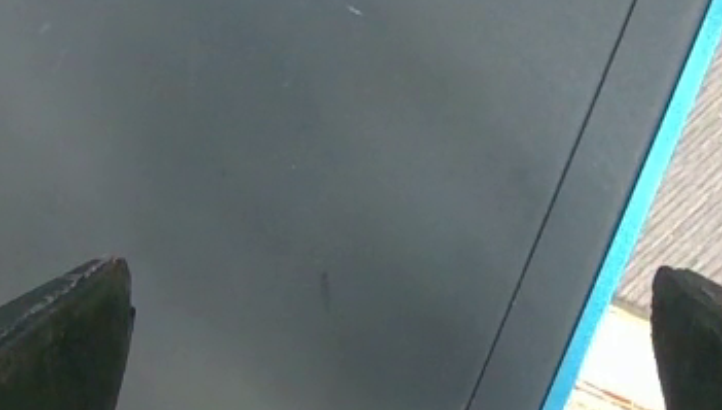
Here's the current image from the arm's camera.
Say how far point 694,332 is from point 611,151. (Unit: cm) Answer in JSON.
=> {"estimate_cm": 7.1}
Tell me the distance between the camera and point 443,291. (Unit: cm) Answer in JSON.
=> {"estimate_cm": 19.6}
Give me the depth of point 570,172. (Unit: cm) Answer in JSON.
=> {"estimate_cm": 19.2}
the depth at point 112,81 in cm? Answer in JSON.
=> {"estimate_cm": 19.5}
How far does the camera sit from point 694,332 in cm? Answer in JSON.
=> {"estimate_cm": 12.7}
